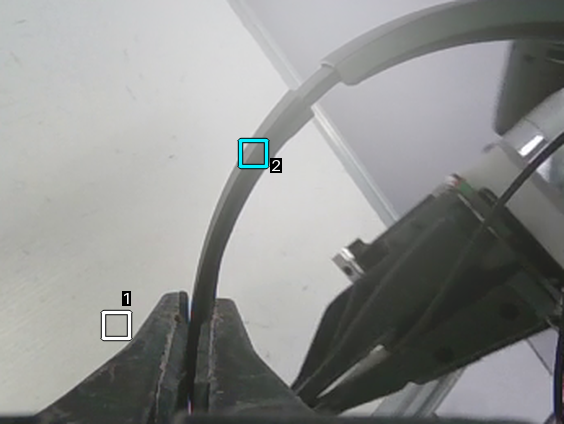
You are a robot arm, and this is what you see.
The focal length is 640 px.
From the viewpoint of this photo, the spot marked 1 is 47.9 cm away.
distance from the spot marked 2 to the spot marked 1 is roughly 39.0 cm
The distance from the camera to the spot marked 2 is 12.2 cm.
